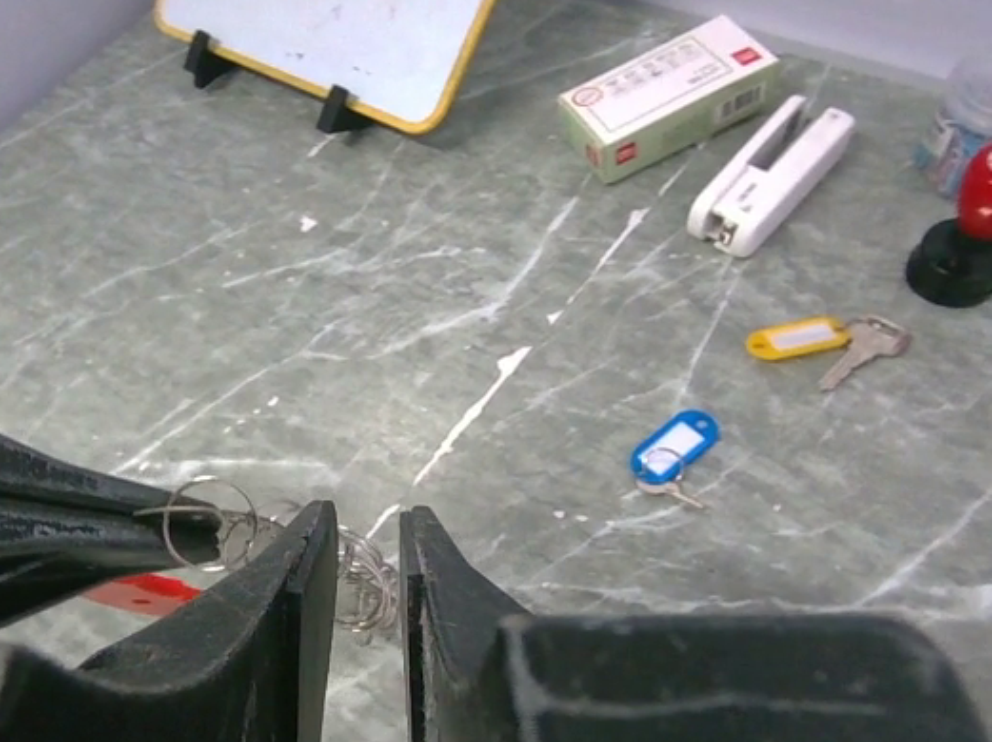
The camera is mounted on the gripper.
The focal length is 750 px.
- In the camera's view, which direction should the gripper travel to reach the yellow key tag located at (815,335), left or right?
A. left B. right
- B. right
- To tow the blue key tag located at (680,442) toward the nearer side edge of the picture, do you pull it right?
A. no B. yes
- B. yes
